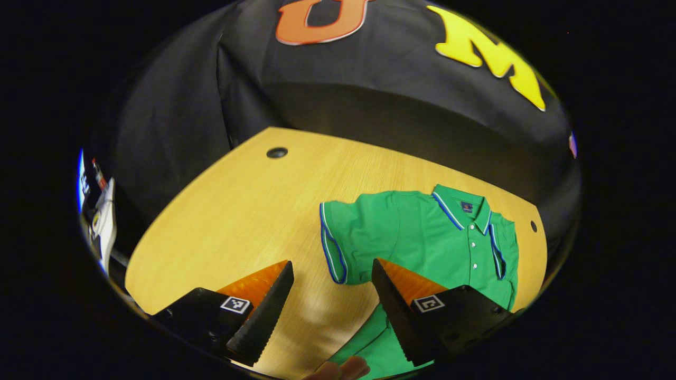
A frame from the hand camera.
From where the picture was taken, point column 455, row 102 is about 23.3 cm away.
The estimated depth of point column 308, row 318 from the camera is 13.8 cm.
Point column 310, row 74 has a depth from the camera of 30.1 cm.
The distance from point column 308, row 318 to point column 310, row 74 is 50.8 cm.
Along the camera's viewing axis, point column 423, row 250 is 20.4 cm out.
The camera sees point column 383, row 215 at a depth of 25.2 cm.
Of point column 397, row 248 and point column 309, row 151, nearest the camera position is point column 397, row 248.
